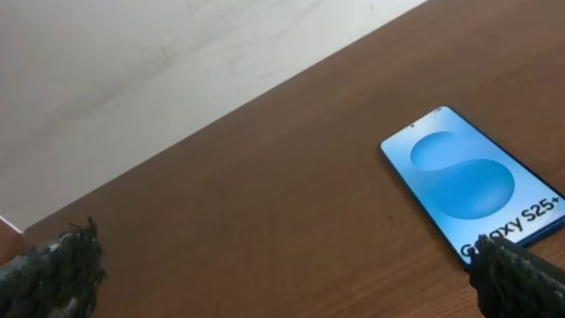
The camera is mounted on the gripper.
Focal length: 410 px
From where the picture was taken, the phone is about 28.4 centimeters away.
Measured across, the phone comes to 7.4 centimeters.
